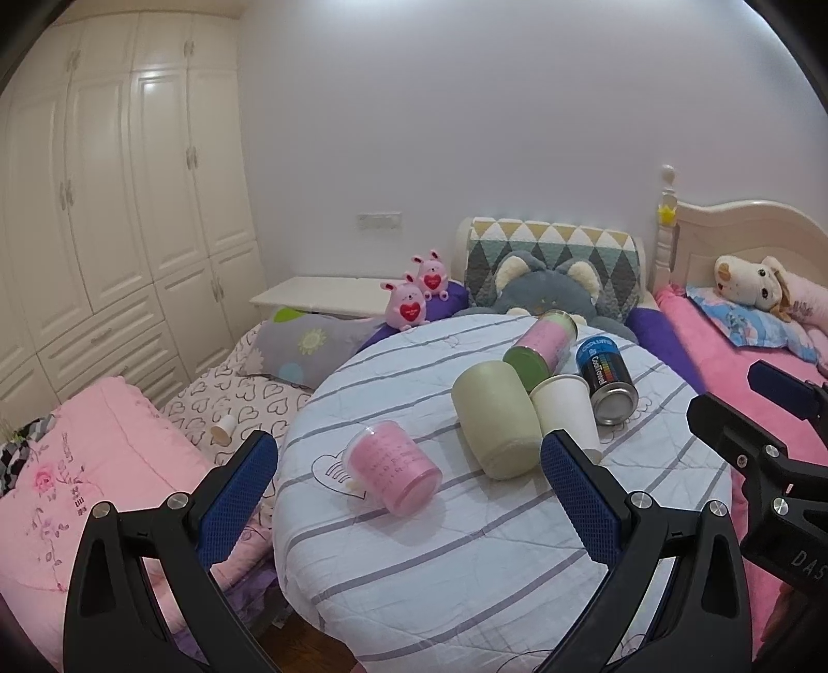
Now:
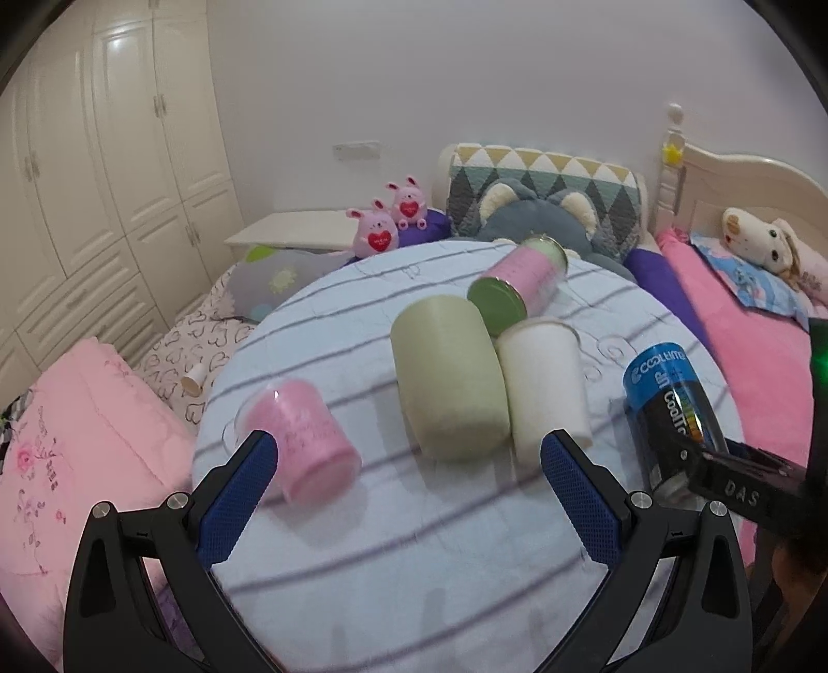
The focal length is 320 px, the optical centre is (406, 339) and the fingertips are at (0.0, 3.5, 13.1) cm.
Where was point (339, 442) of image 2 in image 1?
[428, 464]
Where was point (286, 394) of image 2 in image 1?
[383, 432]
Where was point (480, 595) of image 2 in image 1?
[534, 569]
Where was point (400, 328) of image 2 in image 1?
[459, 385]
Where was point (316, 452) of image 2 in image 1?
[415, 471]
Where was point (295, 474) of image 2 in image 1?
[401, 488]
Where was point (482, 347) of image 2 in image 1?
[521, 397]
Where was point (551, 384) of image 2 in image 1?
[572, 419]
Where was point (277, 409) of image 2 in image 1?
[381, 442]
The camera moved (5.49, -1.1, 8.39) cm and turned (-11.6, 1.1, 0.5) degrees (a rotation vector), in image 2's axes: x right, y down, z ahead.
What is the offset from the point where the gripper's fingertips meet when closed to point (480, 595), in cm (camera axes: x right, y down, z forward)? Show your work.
In image 1: (534, 569)
Lens distortion: large, but it has little effect on this depth
Corrected for the turn = (534, 569) rotated by (11.6, -1.1, -0.5) degrees = (515, 480)
Disparity in y = 480 - 595 = -115 px
Pixels from centre = 480 - 339 = 141 px
Depth = (focal length · move down - pixels from centre · move ahead) / disparity = (320 · (-1.1) - 141 · 8.39) / (-115) = (-352 - 1182.99) / (-115) = -1534.99 / (-115) = 13.3 cm
Right of the camera ≈ 4.1 cm
Down from the camera ≈ 14.3 cm
From the fingertips = (right, down, depth) - fingertips = (4.1, 14.3, 13.3) - (0.0, 3.5, 13.1) = (4.1, 10.8, 0.2) cm
Between the fingers? no
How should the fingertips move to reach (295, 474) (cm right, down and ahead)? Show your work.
In image 1: (401, 488)
Lens distortion: too large to triangulate
Estimated depth ≈ 16.0 cm
Right of the camera ≈ -6.2 cm
Down from the camera ≈ 7.5 cm
From the fingertips = (right, down, depth) - fingertips = (-6.2, 7.5, 16.0) - (0.0, 3.5, 13.1) = (-6.2, 4.0, 2.9) cm
Between the fingers? no
